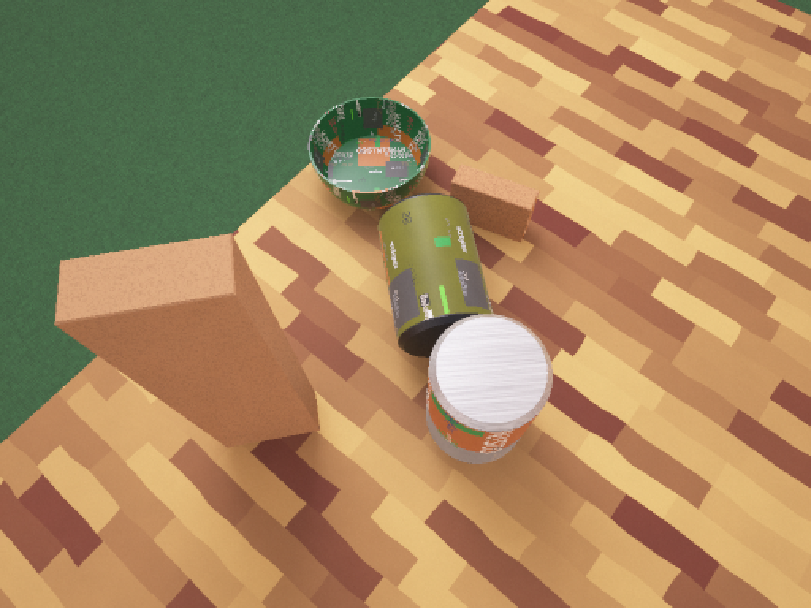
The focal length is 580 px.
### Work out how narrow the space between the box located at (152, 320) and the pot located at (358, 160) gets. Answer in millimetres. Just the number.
161

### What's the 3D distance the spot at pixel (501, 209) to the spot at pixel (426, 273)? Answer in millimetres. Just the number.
106

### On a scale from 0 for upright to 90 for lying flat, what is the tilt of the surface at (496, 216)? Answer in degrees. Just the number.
0

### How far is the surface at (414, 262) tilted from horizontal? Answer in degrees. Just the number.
27

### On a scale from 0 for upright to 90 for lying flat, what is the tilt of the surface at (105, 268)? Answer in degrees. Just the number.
90

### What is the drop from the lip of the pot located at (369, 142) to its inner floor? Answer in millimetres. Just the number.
37

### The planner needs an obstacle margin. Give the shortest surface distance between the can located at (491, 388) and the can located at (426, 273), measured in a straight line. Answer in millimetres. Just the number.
12

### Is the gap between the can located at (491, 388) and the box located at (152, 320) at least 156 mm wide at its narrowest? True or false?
False.

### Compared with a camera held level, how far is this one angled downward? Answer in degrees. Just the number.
65

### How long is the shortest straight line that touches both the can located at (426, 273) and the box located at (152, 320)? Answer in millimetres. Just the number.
70

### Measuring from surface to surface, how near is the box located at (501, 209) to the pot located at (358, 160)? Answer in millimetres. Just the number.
29

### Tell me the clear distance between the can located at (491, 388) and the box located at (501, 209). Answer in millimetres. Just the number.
123

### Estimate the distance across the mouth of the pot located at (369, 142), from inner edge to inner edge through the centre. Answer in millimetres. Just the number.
102

